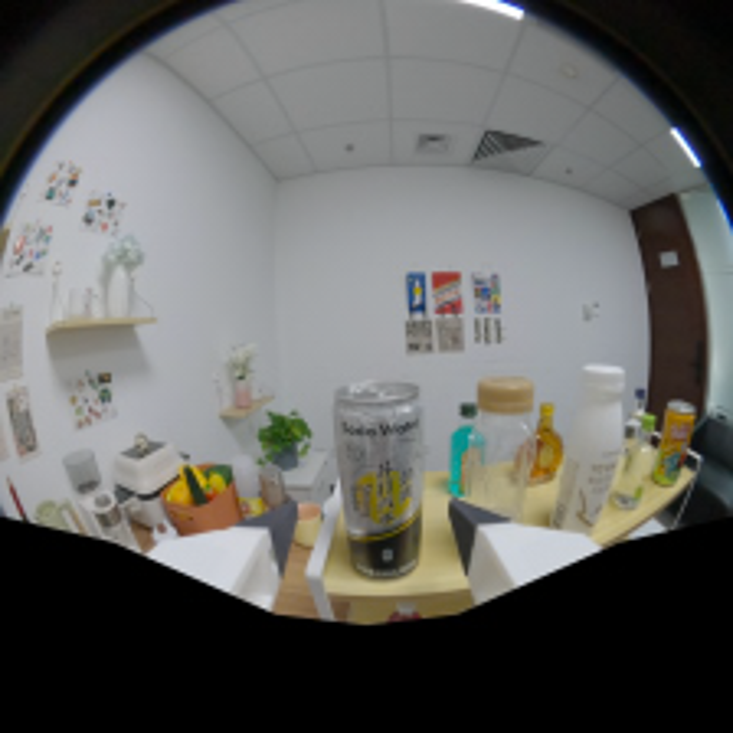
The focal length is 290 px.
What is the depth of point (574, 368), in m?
1.865
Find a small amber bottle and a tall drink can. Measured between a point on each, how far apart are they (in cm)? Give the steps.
Small amber bottle: pixel (548, 443), depth ≈ 26.7 cm
Tall drink can: pixel (377, 479), depth ≈ 15.3 cm
Gap across the image ≈ 19.9 cm
Depth gap = 26.7 - 15.3 = 11.4 cm
Total distance = √(gap across the image² + depth gap²) = √(19.9² + 11.4²) = 22.9 cm
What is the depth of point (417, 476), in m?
0.162
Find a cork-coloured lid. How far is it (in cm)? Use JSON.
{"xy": [505, 394], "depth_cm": 15.5}
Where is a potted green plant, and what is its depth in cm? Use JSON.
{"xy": [283, 440], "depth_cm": 132.5}
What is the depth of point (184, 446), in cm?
95.4
